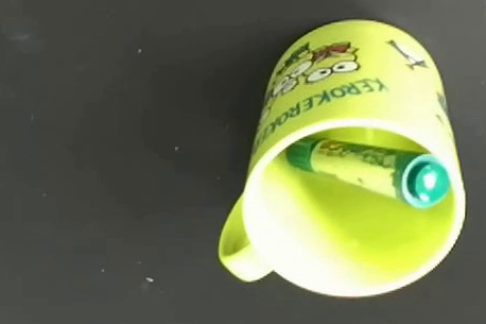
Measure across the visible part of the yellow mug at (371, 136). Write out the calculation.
True size ≈ 12.2 cm
Edge pixels: (322, 293), (404, 32)
Size in the image = √((404 − 322)² + (293 − 32)²) = 274 px
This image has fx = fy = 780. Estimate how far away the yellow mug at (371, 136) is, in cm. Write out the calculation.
Depth = focal length × true size ÷ size in the image = 780 × 12.2 ÷ 274 = 34.7 cm
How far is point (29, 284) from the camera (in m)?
0.500
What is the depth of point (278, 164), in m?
0.370
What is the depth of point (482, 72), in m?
0.363
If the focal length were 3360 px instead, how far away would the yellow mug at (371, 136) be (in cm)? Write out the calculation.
Depth = focal length × true size ÷ size in the image = 3360 × 12.2 ÷ 274 = 149.6 cm
